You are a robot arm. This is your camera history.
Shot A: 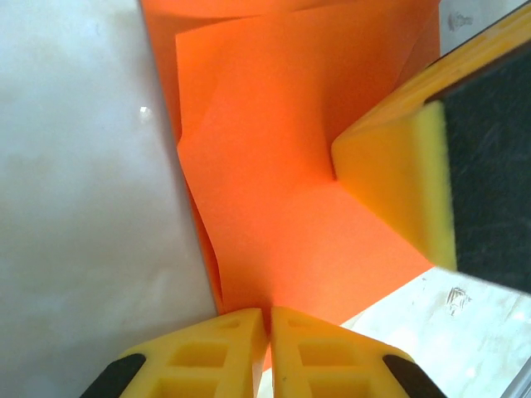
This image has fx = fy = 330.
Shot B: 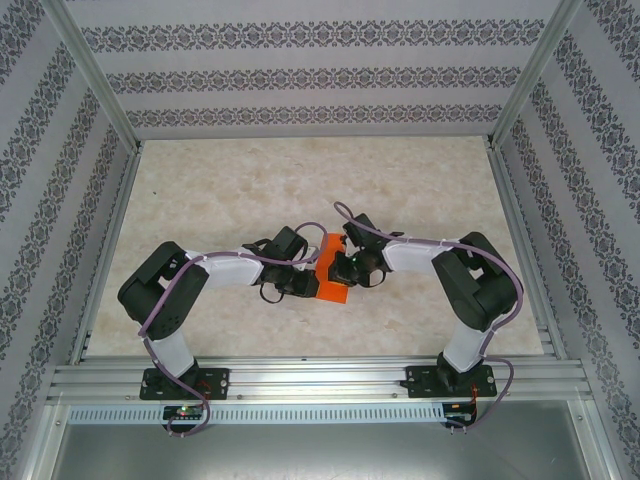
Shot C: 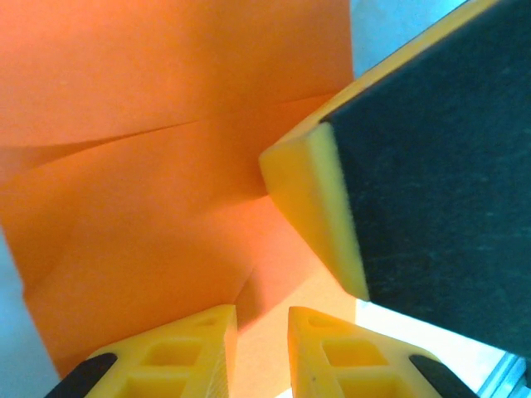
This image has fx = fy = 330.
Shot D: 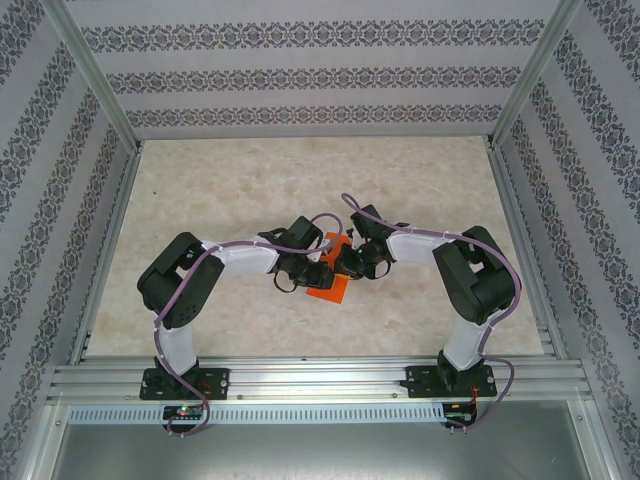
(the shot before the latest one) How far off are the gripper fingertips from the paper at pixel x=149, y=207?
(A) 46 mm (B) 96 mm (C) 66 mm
A
